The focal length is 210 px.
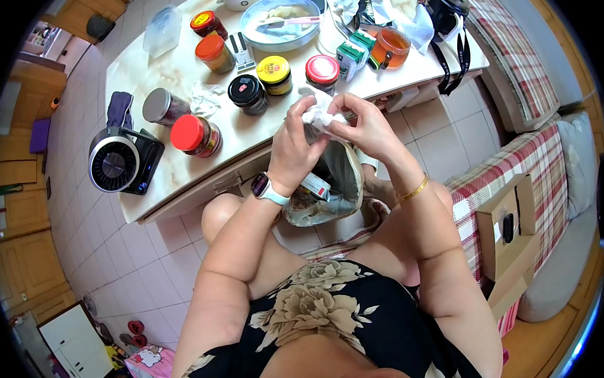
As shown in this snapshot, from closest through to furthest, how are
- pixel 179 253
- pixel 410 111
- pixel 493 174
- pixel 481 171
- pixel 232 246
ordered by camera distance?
pixel 232 246, pixel 493 174, pixel 481 171, pixel 410 111, pixel 179 253

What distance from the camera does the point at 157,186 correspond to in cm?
46.4

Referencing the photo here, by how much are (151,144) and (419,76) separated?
731 mm

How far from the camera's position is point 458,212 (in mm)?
489

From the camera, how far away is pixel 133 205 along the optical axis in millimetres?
472

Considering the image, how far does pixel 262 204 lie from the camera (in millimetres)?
333

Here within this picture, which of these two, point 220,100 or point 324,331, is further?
point 220,100

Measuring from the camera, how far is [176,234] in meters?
0.90

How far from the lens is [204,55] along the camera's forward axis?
34.1 cm

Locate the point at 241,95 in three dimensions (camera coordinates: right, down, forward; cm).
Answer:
(-11.6, -18.0, 35.4)

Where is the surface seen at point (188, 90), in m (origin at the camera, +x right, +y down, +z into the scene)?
(-0.307, -0.272, 0.454)

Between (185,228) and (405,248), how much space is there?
0.96 meters

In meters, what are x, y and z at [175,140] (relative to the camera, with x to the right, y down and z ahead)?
(-0.251, -0.101, 0.346)

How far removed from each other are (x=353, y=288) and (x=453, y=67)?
66.3 cm

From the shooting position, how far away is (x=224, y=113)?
45.2cm

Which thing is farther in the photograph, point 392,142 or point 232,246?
point 232,246

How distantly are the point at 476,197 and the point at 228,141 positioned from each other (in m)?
0.75

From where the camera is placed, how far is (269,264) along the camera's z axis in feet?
1.41

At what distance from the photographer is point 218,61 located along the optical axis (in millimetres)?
393

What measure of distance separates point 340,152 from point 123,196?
2.345ft

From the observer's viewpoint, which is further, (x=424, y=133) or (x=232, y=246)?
(x=424, y=133)

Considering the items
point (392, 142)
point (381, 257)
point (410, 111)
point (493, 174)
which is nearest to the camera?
point (392, 142)

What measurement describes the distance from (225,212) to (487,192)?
78.1cm
